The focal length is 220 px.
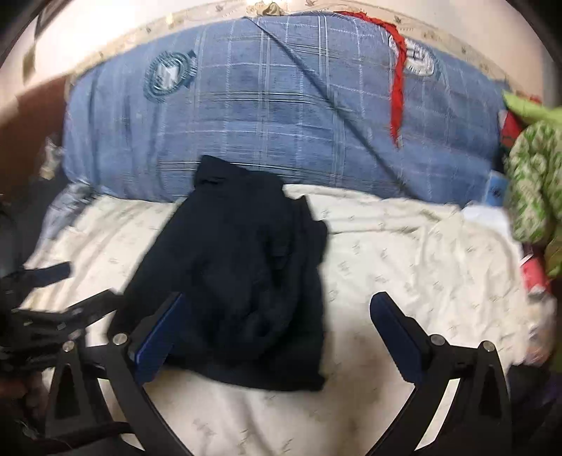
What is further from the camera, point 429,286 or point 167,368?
point 429,286

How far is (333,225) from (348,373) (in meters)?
0.23

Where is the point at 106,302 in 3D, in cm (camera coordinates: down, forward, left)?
(5.4, 11.8, 13.0)

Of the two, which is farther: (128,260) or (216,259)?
(128,260)

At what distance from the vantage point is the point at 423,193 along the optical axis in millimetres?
384

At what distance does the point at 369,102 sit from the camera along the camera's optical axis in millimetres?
351

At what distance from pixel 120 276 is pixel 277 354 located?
0.907ft

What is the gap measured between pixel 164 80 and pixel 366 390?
26.20 inches

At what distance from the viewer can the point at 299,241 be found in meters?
0.26

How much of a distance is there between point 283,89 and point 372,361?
46.8 centimetres

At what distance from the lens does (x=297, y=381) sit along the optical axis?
6.27 inches

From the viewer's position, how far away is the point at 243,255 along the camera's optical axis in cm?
21.6

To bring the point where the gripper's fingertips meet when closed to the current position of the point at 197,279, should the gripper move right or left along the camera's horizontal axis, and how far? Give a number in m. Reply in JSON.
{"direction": "left", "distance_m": 0.080}

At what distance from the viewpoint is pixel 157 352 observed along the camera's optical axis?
0.231 ft

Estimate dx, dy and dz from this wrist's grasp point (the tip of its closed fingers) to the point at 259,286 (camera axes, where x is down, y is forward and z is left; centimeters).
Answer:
(1.6, 7.1, 1.9)

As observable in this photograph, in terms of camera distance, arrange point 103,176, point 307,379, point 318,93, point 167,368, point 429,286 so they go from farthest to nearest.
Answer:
1. point 103,176
2. point 318,93
3. point 429,286
4. point 167,368
5. point 307,379

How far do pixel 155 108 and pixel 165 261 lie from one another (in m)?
0.40

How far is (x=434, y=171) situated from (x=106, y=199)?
2.767ft

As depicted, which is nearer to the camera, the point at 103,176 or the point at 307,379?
the point at 307,379

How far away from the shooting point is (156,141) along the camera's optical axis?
41.6 cm

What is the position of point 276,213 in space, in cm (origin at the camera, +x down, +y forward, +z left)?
(-2.2, 26.8, 0.3)

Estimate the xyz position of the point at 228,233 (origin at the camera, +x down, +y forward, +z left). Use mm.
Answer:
(3, 239, 57)

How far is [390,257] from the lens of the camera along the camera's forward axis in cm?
30.3

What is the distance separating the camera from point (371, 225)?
1.124ft

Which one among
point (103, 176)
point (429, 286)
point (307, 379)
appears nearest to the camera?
point (307, 379)

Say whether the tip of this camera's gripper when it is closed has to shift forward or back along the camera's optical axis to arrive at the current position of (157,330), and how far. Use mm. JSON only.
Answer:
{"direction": "back", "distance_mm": 55}

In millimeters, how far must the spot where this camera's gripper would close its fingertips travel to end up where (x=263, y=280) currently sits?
78
